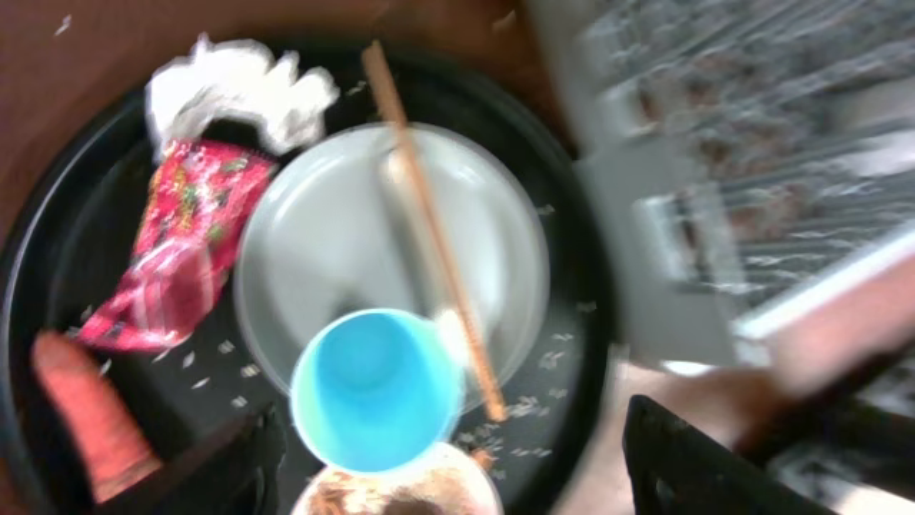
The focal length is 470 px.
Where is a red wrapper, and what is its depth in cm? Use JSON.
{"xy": [210, 178], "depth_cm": 25.3}
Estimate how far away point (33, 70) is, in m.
0.254
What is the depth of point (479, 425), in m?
0.315
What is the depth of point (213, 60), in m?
0.248
